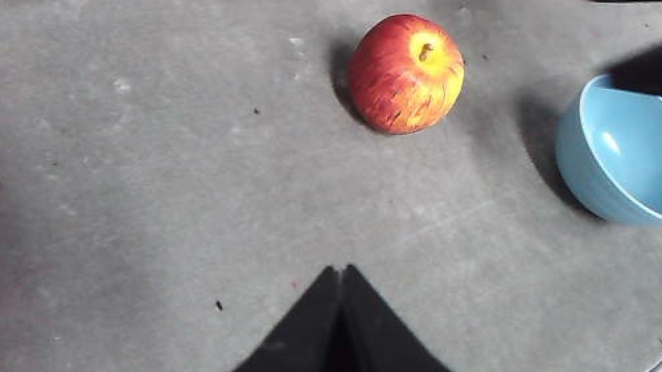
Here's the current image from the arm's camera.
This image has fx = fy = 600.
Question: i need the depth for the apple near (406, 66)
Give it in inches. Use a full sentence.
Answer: Relative to the camera, the apple near (406, 66) sits at a depth of 14.6 inches.

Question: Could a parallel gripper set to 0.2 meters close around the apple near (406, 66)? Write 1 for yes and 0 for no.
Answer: 1

